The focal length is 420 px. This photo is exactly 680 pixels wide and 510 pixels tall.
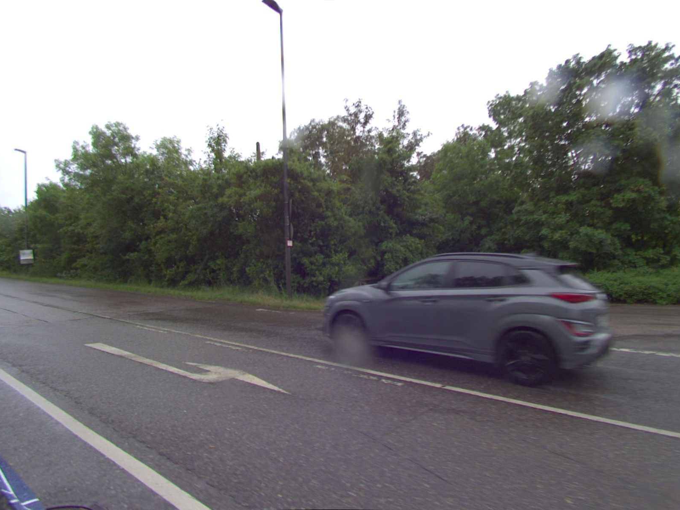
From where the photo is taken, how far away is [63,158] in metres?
22.9

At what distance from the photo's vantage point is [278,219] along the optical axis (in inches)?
670

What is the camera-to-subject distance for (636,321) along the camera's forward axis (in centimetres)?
428

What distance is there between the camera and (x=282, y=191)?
15.1 metres

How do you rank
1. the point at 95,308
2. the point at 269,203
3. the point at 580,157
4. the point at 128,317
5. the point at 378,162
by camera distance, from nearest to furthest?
the point at 128,317, the point at 95,308, the point at 269,203, the point at 378,162, the point at 580,157

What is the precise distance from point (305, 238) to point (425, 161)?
33.5 ft

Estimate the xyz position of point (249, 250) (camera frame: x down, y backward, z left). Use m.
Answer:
(-0.15, -15.92, 3.43)

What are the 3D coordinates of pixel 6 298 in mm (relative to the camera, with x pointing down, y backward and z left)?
(1600, -15600, 12462)

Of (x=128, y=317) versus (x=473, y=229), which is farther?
(x=473, y=229)

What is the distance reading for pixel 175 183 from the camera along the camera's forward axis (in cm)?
2049

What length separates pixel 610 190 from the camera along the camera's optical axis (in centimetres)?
2128

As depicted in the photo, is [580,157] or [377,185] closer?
[377,185]

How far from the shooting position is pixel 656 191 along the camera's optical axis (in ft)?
62.6

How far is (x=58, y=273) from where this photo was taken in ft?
93.4

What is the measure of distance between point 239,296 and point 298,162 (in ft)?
16.0

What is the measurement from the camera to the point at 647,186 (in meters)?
18.9

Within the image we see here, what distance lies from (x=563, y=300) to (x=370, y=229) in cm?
1513

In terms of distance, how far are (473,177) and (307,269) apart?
47.9 feet

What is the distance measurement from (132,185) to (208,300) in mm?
10542

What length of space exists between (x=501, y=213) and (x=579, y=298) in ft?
70.5

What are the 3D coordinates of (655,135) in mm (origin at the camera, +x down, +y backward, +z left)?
(-5075, -18860, -13805)

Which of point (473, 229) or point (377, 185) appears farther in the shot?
point (473, 229)

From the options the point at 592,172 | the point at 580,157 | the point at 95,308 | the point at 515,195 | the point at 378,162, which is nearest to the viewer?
the point at 95,308
